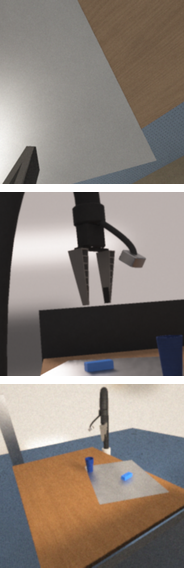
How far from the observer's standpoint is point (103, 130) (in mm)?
376

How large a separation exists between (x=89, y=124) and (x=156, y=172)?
1.577 meters

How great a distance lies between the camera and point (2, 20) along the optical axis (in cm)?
28.9

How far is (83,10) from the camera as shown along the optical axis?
0.277m

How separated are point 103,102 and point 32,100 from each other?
101mm

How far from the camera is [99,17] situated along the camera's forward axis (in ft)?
0.919

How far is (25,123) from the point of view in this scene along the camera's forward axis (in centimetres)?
37.6

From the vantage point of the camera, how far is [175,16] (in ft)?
0.901

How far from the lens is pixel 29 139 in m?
0.395

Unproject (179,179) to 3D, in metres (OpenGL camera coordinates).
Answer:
(0.573, -0.573, -1.591)

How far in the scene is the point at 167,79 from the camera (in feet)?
1.052

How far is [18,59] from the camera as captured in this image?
0.316 metres

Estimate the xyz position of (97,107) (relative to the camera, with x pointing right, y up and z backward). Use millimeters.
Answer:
(9, -22, -351)

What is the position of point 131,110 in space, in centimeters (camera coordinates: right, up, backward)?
(5.7, -2.7, -35.2)
